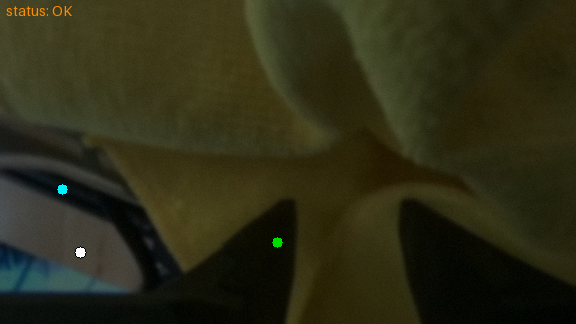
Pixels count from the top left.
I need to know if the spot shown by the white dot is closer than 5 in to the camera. No.
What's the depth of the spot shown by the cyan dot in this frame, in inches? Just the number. 9.7
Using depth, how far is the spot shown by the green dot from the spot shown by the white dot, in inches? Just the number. 10.6
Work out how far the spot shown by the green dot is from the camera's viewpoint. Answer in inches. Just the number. 3.1
